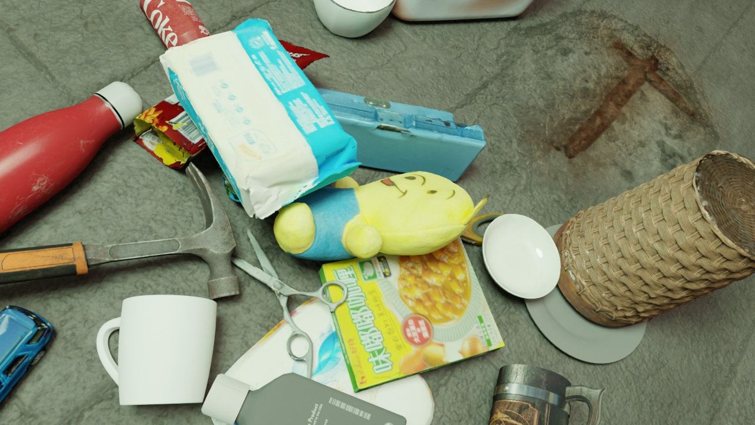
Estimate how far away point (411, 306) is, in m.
0.559
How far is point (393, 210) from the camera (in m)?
0.526
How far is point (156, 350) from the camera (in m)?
0.445
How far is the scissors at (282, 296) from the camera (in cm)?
54.6
